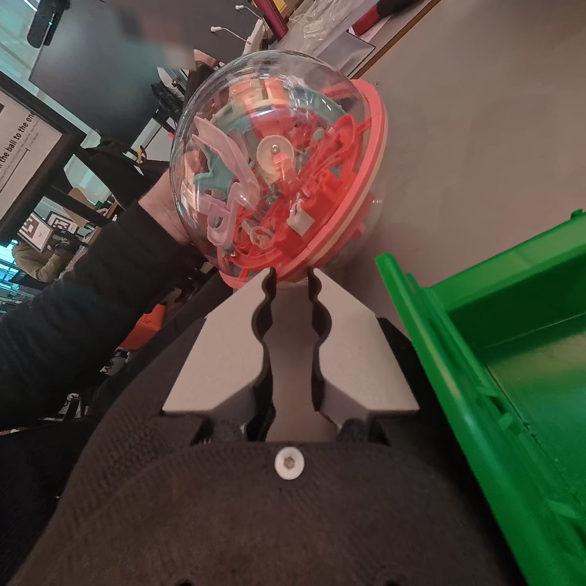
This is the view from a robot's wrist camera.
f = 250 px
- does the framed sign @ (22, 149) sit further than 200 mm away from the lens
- Yes.
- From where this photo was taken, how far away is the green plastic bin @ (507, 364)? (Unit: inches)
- About 4.8 in.
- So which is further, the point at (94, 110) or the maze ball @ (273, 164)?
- The point at (94, 110).
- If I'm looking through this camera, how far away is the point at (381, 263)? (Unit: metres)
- About 0.079 m.
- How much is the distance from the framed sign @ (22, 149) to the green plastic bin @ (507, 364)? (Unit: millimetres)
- About 689 mm.
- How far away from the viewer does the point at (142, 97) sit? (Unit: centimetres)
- About 275.0 cm.
